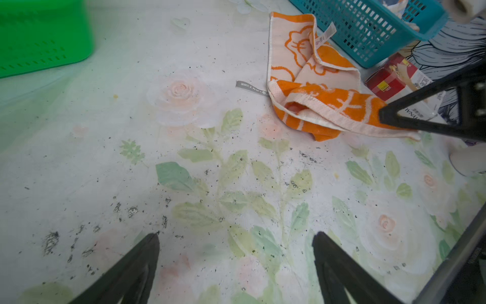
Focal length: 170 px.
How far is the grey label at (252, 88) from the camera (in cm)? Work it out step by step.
Actual size ~ 6.0 cm
Edge pixels: (236, 83), (268, 93)
Size in the image = sqrt((268 - 236)**2 + (93 - 83)**2) = 34 px
Distance from the camera = focal length * actual size / size in the image = 170 * 6.0 / 34 = 30.0 cm
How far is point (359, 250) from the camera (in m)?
0.23
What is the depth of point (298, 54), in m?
0.38
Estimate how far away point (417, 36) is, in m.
0.31
